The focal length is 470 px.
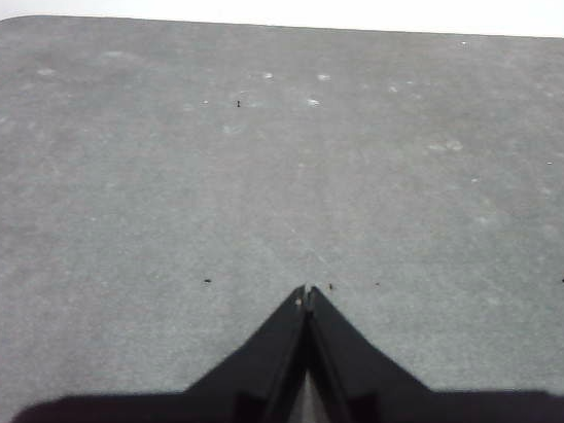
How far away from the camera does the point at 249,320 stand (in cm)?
25.3

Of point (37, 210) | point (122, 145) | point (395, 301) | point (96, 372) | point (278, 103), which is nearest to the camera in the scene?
point (96, 372)

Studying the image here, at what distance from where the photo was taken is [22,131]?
410 mm

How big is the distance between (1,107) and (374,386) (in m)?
0.473

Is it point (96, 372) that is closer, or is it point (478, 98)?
point (96, 372)

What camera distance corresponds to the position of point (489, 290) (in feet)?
0.902

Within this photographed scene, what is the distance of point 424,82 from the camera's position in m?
0.541

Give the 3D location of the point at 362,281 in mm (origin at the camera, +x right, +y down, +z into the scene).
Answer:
(49, 42, 279)

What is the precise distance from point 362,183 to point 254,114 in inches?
5.77

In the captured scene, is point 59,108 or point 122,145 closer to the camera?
point 122,145

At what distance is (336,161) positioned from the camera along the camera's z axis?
0.391 metres

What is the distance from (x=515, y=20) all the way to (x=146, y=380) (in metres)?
0.731

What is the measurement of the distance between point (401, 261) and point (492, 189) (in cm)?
12.4

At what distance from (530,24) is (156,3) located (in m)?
0.560

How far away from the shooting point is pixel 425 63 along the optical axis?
1.945 feet

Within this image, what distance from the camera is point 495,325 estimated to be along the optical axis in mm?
254

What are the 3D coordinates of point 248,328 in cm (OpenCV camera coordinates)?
(-1.8, 6.2, 24.9)

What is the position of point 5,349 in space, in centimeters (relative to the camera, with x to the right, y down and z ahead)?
(-13.4, 6.7, 23.6)

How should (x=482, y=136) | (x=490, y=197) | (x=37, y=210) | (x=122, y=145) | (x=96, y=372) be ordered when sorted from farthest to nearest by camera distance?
(x=482, y=136)
(x=122, y=145)
(x=490, y=197)
(x=37, y=210)
(x=96, y=372)

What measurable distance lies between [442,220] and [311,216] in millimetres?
94

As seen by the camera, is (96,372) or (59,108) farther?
(59,108)

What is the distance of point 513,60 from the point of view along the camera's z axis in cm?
61.4

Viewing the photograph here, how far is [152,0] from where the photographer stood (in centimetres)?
67.8
